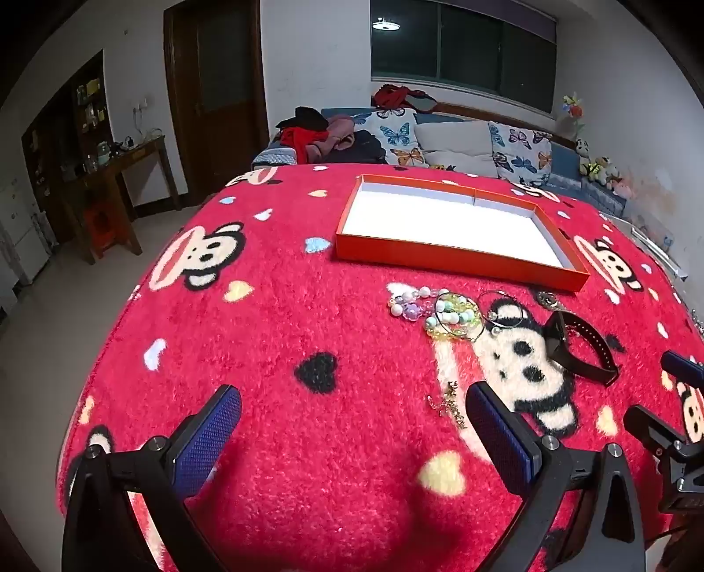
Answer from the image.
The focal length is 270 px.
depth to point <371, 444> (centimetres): 14.9
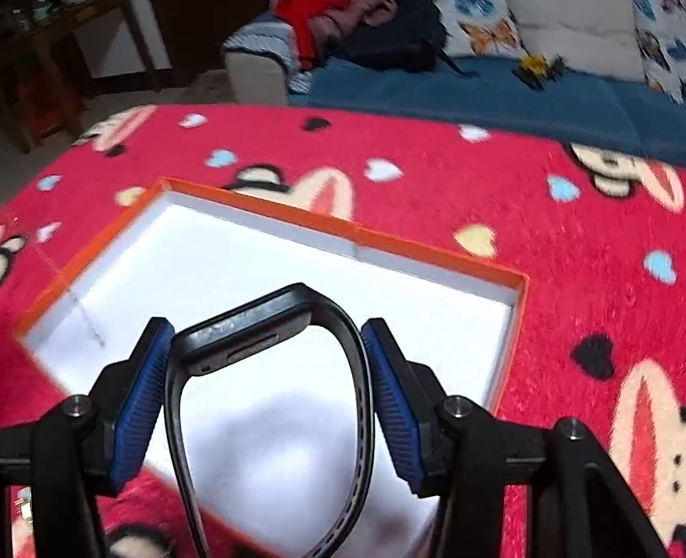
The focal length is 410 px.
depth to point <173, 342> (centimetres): 10.1
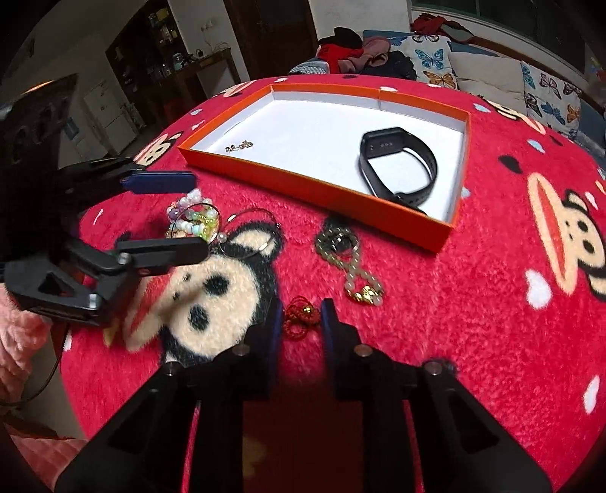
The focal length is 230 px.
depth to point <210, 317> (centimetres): 13.8
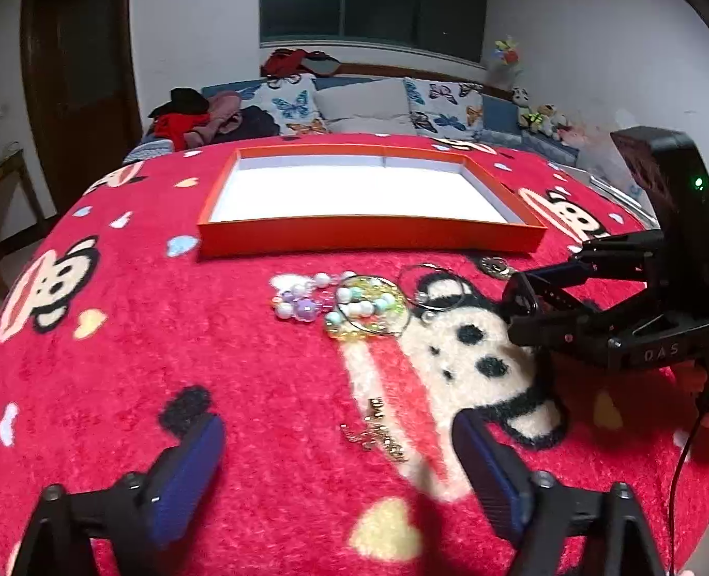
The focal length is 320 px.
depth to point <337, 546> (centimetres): 9.6
